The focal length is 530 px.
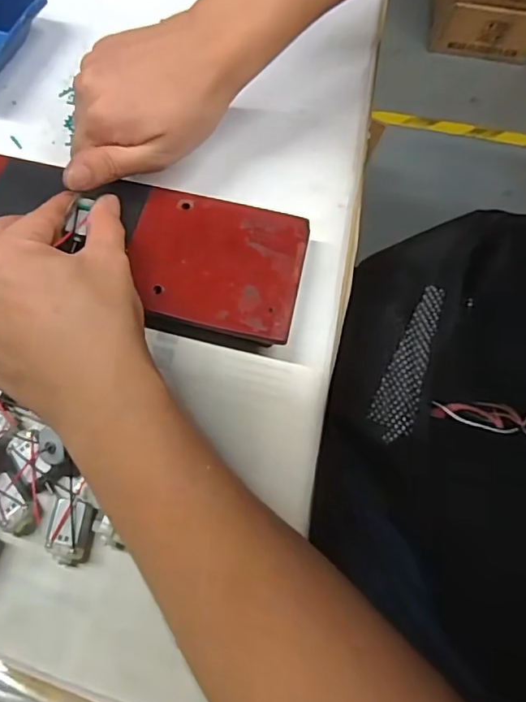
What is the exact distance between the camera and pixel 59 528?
25.3 centimetres

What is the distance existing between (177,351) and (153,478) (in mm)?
113

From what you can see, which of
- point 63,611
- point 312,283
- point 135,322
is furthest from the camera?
point 312,283

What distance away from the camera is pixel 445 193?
4.351ft

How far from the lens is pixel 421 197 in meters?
1.299

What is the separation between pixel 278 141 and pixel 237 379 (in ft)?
0.580

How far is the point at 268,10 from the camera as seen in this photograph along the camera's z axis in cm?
27.9

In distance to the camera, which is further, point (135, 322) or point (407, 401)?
point (407, 401)

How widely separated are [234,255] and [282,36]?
130 millimetres

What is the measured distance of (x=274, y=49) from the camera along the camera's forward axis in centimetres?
29.6

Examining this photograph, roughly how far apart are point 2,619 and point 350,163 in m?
0.338

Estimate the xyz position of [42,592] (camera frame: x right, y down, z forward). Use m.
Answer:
(-0.109, 0.114, 0.255)

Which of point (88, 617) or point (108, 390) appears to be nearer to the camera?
point (108, 390)

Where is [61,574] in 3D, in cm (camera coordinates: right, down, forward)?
(-10.1, 10.7, 25.9)

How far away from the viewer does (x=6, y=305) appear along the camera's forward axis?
21.3cm

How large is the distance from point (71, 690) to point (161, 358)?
6.28 inches

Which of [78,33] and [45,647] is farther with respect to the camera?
[78,33]

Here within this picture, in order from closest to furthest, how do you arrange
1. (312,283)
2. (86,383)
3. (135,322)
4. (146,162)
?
(86,383), (135,322), (146,162), (312,283)

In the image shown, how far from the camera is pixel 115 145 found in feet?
0.910

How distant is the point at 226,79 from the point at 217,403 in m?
0.186

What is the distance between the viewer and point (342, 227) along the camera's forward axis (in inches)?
13.83

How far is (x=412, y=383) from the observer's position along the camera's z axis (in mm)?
402

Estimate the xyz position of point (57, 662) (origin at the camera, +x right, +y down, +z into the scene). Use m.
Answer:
(-0.097, 0.140, 0.248)
